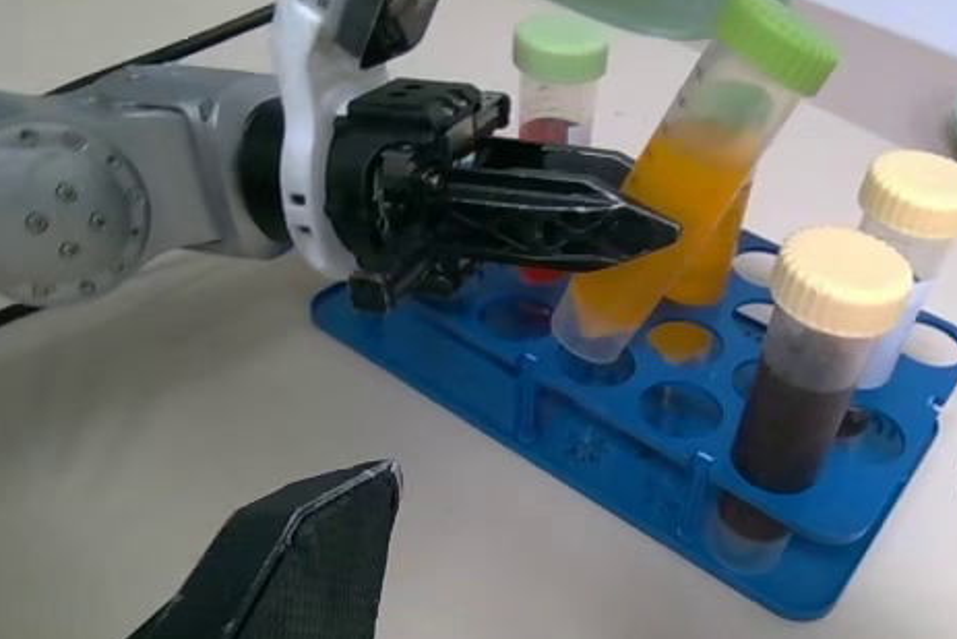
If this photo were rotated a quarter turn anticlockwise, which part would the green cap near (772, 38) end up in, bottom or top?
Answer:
Top
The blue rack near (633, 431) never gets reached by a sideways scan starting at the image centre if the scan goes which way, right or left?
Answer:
Left
